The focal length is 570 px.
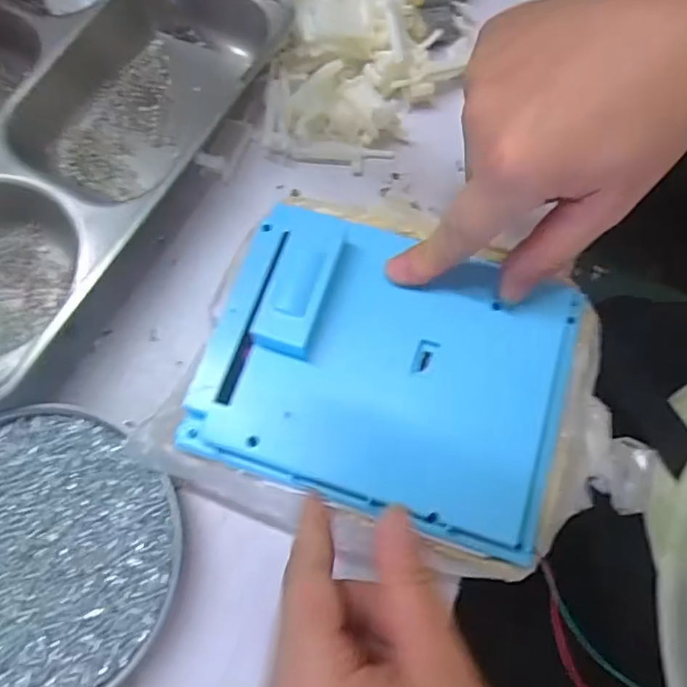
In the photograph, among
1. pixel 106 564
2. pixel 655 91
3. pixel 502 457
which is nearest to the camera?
pixel 655 91

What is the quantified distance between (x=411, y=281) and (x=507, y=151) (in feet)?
0.267

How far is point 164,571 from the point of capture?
0.882 ft

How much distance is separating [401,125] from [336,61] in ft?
0.177

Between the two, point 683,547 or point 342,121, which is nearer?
point 683,547

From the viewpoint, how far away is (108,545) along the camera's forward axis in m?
0.273

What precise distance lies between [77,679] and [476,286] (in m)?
0.247

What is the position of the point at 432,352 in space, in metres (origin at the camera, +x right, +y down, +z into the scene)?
(0.040, 0.004, 0.258)

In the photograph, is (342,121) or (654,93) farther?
(342,121)

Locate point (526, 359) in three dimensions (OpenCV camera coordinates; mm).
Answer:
(80, 7, 253)

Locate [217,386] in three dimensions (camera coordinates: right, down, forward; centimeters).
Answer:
(-5.5, 1.9, 25.1)

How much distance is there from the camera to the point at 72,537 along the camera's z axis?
274mm

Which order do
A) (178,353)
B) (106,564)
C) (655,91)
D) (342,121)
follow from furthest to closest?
(342,121) → (178,353) → (106,564) → (655,91)

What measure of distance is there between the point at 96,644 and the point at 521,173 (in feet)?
0.869

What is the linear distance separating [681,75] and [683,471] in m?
0.221

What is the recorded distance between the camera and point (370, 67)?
0.344 metres

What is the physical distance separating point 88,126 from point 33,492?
21.4 centimetres

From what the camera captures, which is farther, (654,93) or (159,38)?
(159,38)

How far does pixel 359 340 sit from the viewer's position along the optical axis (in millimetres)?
259

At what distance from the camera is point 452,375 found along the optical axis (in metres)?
0.254

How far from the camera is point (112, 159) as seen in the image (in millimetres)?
343

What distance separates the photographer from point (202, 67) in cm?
36.6

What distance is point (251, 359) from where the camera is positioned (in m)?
0.254
